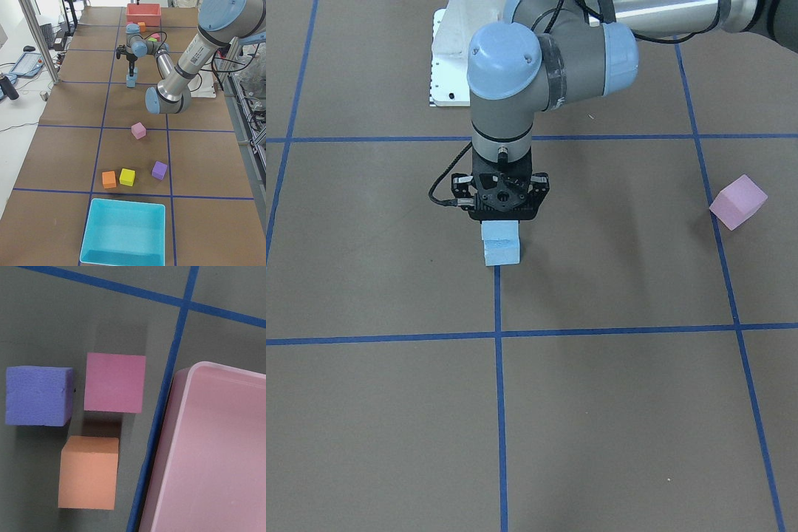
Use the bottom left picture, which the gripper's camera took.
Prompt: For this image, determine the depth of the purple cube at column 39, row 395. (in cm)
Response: 28.8

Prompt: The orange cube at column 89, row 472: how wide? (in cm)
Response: 5.9

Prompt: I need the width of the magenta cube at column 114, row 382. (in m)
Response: 0.060

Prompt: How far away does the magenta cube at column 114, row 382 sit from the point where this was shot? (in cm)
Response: 29.2

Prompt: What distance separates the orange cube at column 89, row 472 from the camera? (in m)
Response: 0.298

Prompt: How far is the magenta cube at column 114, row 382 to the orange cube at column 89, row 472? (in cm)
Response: 9.7

